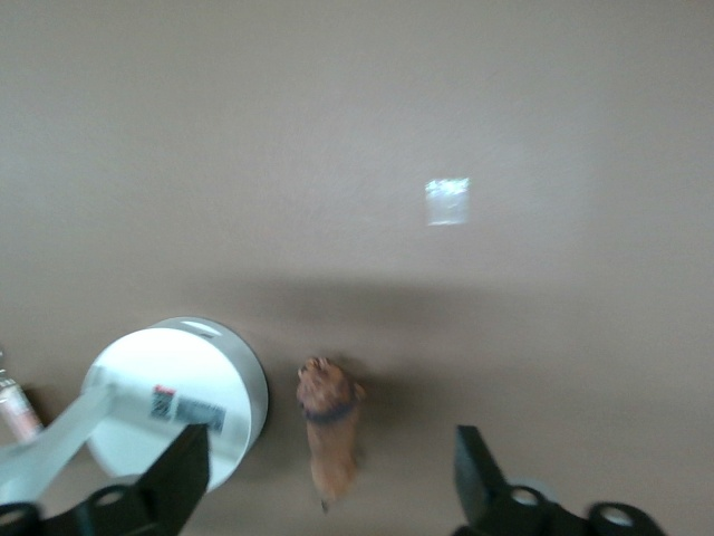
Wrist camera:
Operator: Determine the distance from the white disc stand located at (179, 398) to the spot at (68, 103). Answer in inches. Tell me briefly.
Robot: Roughly 8.8 in.
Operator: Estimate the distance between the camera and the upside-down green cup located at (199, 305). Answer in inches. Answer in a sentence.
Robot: I can't spot any upside-down green cup.
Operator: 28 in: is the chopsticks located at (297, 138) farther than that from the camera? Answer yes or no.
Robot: I can't tell, because I don't see any chopsticks.
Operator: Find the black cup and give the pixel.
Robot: This image doesn't seem to have a black cup in it.
